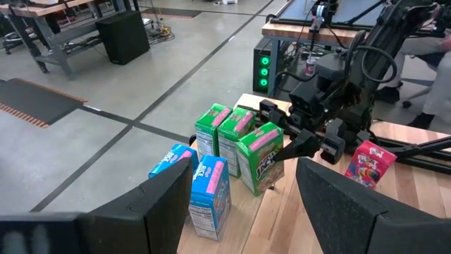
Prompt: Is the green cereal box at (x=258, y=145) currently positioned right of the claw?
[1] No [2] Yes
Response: 2

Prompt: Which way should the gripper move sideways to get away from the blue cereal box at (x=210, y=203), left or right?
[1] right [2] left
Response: 1

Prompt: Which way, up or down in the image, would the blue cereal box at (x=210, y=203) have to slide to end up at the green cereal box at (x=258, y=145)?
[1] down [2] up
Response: 2

